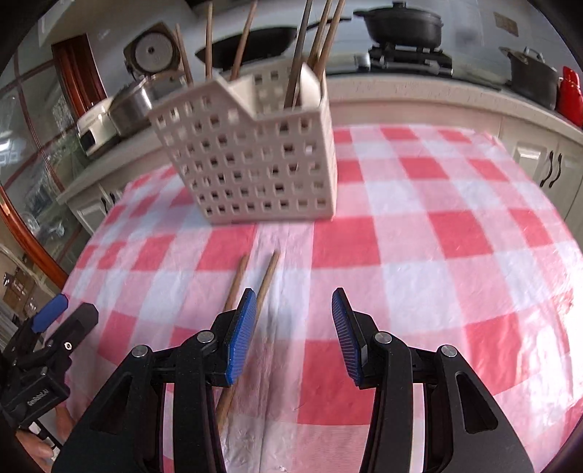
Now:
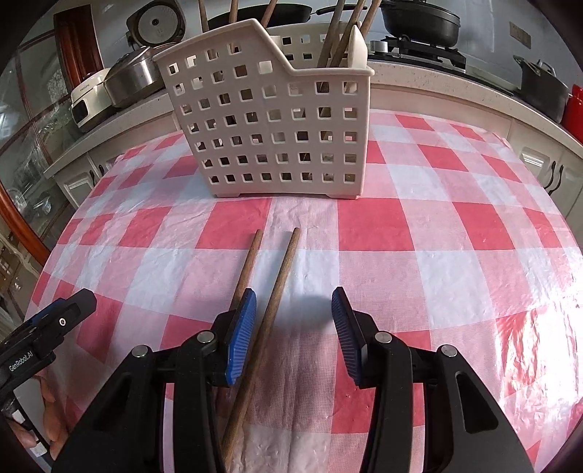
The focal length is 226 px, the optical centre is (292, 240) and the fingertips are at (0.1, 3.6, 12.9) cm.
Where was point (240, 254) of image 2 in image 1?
[230, 274]
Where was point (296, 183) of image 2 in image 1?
[276, 211]
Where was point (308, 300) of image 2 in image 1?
[282, 312]
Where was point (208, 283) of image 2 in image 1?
[205, 300]
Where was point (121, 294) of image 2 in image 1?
[135, 311]
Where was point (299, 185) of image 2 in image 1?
[278, 211]
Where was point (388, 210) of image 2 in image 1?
[359, 228]
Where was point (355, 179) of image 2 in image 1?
[325, 203]
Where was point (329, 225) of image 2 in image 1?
[304, 246]
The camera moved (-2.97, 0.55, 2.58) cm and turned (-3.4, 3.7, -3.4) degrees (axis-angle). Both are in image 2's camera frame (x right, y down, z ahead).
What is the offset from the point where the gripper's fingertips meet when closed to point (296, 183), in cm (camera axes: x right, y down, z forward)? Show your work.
In image 1: (276, 211)
Lens distortion: small
Without the rotation = (276, 211) rotated by (3.4, -3.7, 3.4) degrees = (263, 196)
Parallax in x = 263 - 296 = -33 px
Pixels from centre = 263 - 292 = -29 px
Depth = (focal length * move right - pixels from centre * move ahead) / parallax = (226 * (-2.97) - (-29) * 2.58) / (-33) = (-671.22 - (-74.82)) / (-33) = -596.4 / (-33) = 18.1 cm
Right of the camera = (x - centre x) * depth / focal length = (296 - 292) * 18.1 / 226 = 0.3 cm
Down from the camera = (y - centre y) * depth / focal length = (183 - 240) * 18.1 / 226 = -4.6 cm
From the fingertips = (right, down, depth) - fingertips = (0.3, -4.6, 18.1) - (0.1, 3.6, 12.9) = (0.2, -8.2, 5.2) cm
Would the fingertips close on that exact spot? no
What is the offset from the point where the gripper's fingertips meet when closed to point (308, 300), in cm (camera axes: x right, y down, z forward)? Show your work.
In image 1: (282, 312)
Lens distortion: small
Without the rotation = (282, 312) rotated by (3.4, -3.7, 3.4) degrees = (264, 297)
Parallax in x = 264 - 308 = -44 px
Pixels from centre = 264 - 292 = -28 px
Depth = (focal length * move right - pixels from centre * move ahead) / parallax = (226 * (-2.97) - (-28) * 2.58) / (-44) = (-671.22 - (-72.24)) / (-44) = -598.98 / (-44) = 13.6 cm
Right of the camera = (x - centre x) * depth / focal length = (308 - 292) * 13.6 / 226 = 1.0 cm
Down from the camera = (y - centre y) * depth / focal length = (300 - 240) * 13.6 / 226 = 3.6 cm
From the fingertips = (right, down, depth) - fingertips = (1.0, 3.6, 13.6) - (0.1, 3.6, 12.9) = (0.9, 0.0, 0.7) cm
Would the fingertips close on that exact spot? maybe
